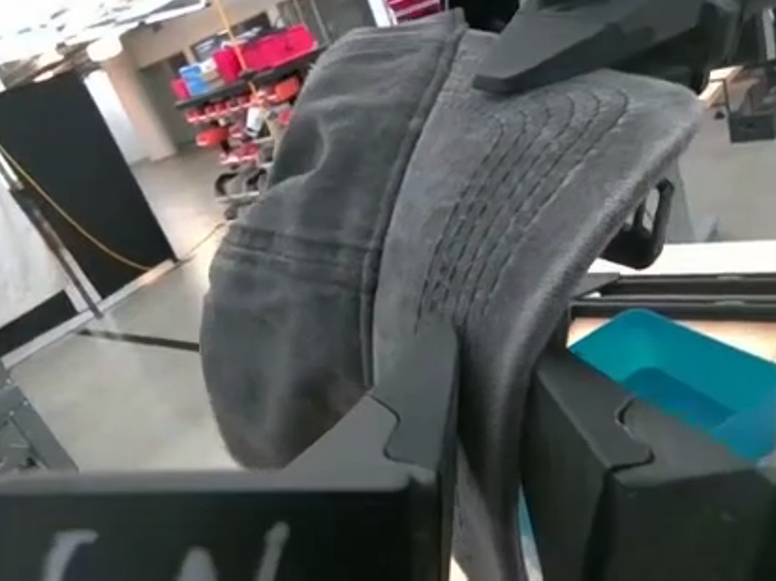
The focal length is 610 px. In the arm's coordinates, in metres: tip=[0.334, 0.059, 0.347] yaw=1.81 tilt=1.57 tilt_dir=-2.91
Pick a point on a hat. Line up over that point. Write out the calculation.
Hat: at (472, 356)
Where the gripper would land: (485, 354)
Gap right in the image ≈ -0.001 m
Gap up in the image ≈ -0.012 m
Image right, in the arm's axes = (cos(yaw), sin(yaw)) = (cos(1.81), sin(1.81)) = (-0.237, 0.972)
Image up, in the arm's axes = (-sin(yaw), cos(yaw)) = (-0.972, -0.237)
Move = gap right × image right + gap up × image up = -0.001 × (-0.237, 0.972) + (-0.012) × (-0.972, -0.237) = (0.012, 0.002) m
Target = tip + move = (0.334, 0.059) + (0.012, 0.002) = (0.346, 0.061) m
Length of the move = √(0.012² + 0.002²) = 0.012 m
Already lined up (within 0.02 m)? 0.012 < 0.02, so yes
